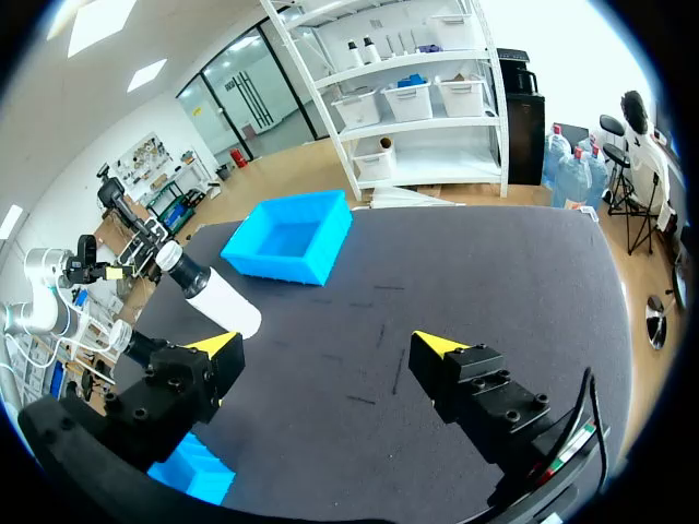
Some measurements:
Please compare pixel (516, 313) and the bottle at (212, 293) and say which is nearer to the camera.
Pixel (516, 313)
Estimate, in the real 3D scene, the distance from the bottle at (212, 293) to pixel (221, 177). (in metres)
4.4 m
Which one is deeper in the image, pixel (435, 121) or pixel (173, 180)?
Pixel (173, 180)
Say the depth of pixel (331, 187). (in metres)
2.2 m
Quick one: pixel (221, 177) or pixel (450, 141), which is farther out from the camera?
Pixel (221, 177)
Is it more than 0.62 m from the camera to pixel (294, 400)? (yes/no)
No
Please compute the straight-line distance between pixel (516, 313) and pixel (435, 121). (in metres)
1.2 m
